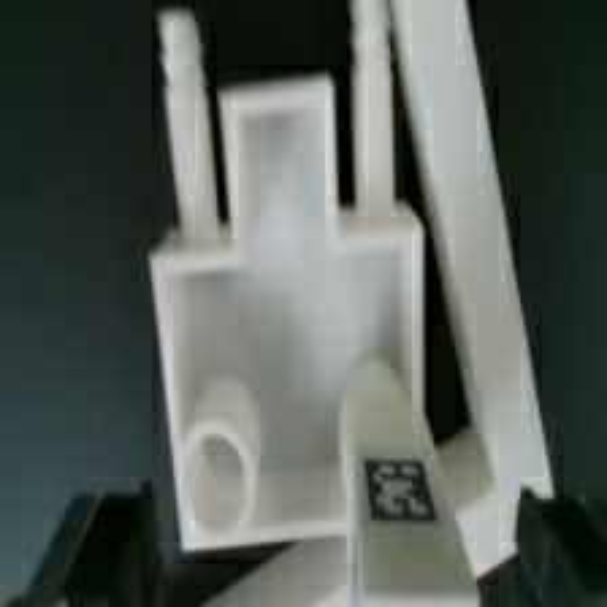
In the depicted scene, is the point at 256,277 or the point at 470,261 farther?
the point at 256,277

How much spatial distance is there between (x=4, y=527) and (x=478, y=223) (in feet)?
0.77

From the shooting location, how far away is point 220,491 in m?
0.18

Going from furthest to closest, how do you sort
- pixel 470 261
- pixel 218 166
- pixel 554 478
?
pixel 554 478 → pixel 218 166 → pixel 470 261

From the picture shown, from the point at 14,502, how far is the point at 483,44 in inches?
9.68

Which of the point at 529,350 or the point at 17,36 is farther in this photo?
the point at 529,350

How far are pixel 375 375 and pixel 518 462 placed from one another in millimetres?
60

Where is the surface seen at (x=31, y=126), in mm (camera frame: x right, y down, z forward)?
(-116, -41, 180)

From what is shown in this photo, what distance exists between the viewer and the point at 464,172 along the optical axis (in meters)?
0.15

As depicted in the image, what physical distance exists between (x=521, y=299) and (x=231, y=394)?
0.431ft

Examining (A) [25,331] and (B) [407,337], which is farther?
(A) [25,331]

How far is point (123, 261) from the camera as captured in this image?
189 millimetres

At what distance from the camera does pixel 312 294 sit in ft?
0.62

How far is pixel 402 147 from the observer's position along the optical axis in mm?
179

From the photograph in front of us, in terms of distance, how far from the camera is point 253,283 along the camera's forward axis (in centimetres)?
18.7

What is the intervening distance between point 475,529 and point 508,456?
2.2 centimetres

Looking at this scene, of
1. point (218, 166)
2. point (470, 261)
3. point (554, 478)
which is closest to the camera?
point (470, 261)

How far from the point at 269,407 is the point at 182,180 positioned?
0.229 feet

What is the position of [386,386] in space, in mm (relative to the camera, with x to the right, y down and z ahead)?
(32, 20, 177)

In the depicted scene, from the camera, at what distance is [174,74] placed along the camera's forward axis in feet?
0.53

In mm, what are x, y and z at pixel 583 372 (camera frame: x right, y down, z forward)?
(127, 19, 198)

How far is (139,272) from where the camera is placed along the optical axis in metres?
0.19

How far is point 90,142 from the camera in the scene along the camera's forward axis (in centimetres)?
18.0
